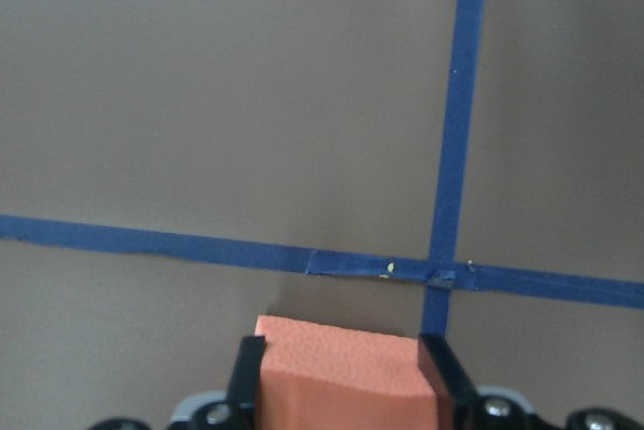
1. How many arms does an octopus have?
An octopus has eight arms.
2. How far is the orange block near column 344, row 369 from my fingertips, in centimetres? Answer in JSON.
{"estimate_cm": 1.1}
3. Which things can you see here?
An orange block, blue tape, gripper fingers and a greyish-brown surface.
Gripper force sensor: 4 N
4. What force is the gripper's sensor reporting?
The gripper's force sensor is reporting 4 N.
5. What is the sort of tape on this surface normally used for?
Tape like this is normally used for marking lines or masking off areas.
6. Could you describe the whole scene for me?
A dark gripper is at the bottom of the view with an orange block between its fingers. Beneath it is a plain greyish-brown surface with strips of blue tape that cross each other. A few small pale flecks are stuck on or near the tape.
